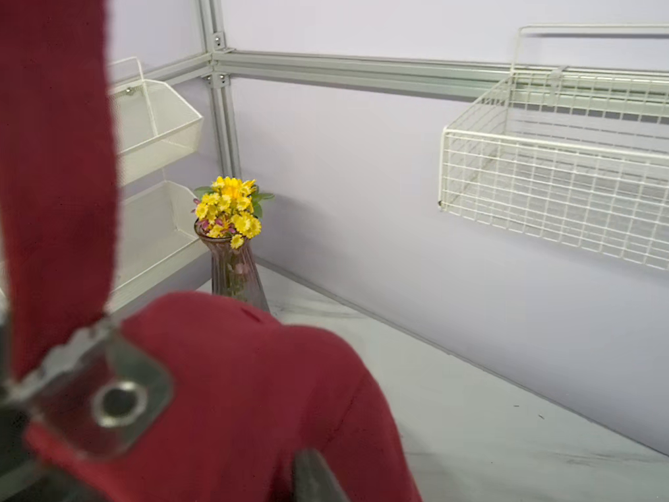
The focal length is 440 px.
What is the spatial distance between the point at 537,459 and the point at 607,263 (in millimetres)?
229

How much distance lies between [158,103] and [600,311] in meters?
0.637

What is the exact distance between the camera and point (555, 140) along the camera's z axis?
538 millimetres

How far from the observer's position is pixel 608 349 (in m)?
0.635

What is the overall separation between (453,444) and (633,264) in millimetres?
277

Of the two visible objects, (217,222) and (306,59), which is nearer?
(217,222)

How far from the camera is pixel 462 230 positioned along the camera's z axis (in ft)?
2.187

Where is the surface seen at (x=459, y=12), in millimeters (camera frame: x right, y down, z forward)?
(131, -249, 530)

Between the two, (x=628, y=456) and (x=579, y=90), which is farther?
(x=628, y=456)

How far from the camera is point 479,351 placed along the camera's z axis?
74.4 centimetres

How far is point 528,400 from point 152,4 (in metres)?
0.766

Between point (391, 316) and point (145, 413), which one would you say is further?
point (391, 316)

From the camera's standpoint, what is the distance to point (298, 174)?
793mm

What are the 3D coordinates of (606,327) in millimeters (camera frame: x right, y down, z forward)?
(302, 80, 623)

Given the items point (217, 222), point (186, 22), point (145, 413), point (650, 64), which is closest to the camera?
point (145, 413)

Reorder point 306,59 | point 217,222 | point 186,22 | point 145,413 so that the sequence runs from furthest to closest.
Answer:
1. point 186,22
2. point 306,59
3. point 217,222
4. point 145,413

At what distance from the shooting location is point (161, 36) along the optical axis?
0.672m

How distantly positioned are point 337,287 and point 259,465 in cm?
79.3

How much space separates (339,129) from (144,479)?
2.206 feet

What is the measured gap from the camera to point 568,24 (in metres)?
0.465

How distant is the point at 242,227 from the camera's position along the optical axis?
0.588 metres

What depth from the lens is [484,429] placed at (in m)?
0.646

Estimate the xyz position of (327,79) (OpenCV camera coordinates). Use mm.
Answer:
(-16, -232, 644)
